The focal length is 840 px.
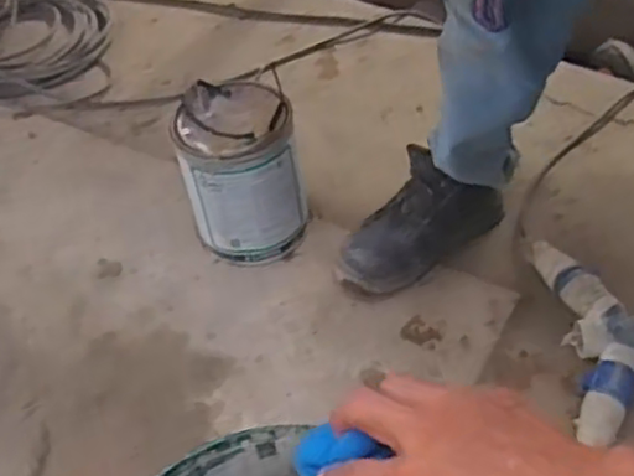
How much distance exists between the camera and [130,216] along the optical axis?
1300mm

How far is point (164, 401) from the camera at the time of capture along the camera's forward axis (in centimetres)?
106.9

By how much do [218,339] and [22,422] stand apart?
0.263m

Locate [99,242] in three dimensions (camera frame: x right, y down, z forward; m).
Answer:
(-0.324, 0.006, 1.270)

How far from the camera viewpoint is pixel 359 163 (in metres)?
1.343

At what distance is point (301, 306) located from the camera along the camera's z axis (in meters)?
1.150

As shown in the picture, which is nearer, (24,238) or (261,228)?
(261,228)

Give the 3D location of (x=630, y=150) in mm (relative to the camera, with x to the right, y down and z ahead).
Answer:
(498, -139, 1314)

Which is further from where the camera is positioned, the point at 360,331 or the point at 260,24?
the point at 260,24

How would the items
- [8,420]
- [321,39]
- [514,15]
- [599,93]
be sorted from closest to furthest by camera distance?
[514,15] → [8,420] → [599,93] → [321,39]

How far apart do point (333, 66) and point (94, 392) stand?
0.735 m

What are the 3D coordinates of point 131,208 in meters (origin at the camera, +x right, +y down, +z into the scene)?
(-0.285, -0.045, 1.312)

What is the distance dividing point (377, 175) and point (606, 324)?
0.447 meters

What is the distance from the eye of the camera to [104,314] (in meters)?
1.179

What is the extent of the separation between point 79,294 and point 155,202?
19.0 centimetres

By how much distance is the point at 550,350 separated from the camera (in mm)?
1058

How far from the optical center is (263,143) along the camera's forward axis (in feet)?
3.563

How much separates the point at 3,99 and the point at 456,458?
1.328 metres

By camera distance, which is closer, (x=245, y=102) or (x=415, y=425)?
(x=415, y=425)

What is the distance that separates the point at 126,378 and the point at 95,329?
102 millimetres

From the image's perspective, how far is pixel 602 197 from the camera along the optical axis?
3.940 ft

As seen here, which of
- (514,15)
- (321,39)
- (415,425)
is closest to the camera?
(415,425)

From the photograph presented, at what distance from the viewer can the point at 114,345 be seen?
1.143 m
